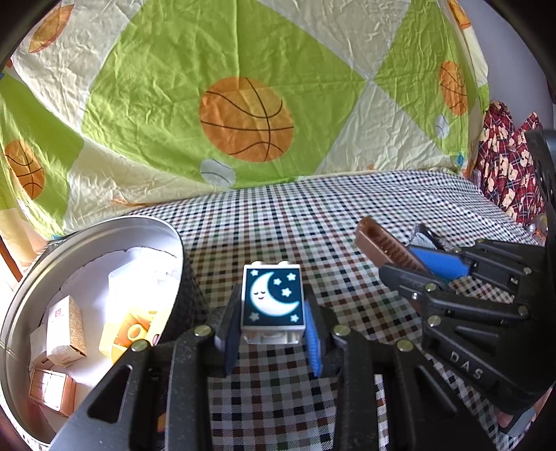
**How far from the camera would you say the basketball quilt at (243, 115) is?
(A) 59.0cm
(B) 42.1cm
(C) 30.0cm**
C

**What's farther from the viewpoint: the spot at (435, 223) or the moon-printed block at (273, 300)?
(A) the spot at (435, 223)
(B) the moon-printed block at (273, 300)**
A

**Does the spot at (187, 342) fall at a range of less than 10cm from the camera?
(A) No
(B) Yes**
B

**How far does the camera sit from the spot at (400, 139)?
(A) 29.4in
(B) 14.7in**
B

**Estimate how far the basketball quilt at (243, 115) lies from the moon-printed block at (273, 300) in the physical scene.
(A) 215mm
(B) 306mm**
B

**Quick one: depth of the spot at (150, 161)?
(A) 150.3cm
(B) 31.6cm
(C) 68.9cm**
B

